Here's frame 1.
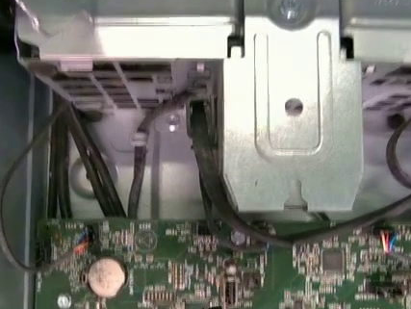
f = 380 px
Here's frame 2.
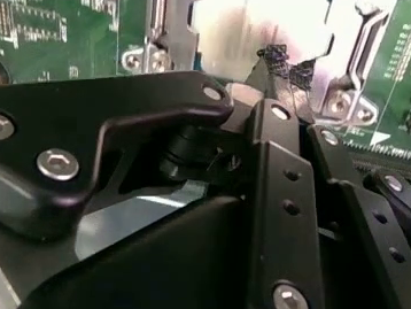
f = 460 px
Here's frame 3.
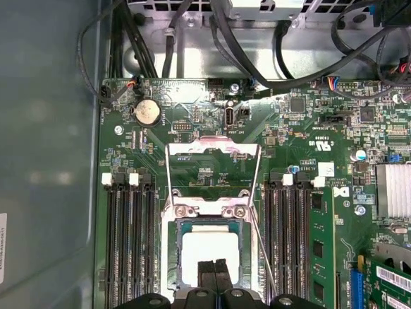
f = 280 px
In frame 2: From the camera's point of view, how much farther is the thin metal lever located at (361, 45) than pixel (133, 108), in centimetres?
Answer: 5.8 cm
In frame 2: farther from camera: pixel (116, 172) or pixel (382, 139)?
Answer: pixel (382, 139)
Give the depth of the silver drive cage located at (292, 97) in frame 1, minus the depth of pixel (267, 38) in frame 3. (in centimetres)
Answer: -11.9 cm
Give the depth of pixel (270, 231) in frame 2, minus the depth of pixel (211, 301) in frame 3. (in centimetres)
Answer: -2.6 cm
